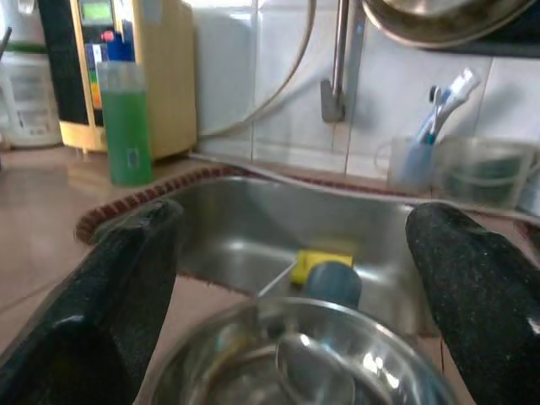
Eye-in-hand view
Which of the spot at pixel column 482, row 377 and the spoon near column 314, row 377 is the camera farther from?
The spoon near column 314, row 377 is farther.
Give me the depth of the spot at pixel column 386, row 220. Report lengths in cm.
About 52.9 cm.
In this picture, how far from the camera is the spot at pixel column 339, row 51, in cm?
It's roughly 54.3 cm from the lens.
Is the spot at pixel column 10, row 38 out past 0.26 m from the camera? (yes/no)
yes
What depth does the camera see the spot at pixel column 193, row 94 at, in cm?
66.8 cm.
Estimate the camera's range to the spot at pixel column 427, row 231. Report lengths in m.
0.088 m from the camera.
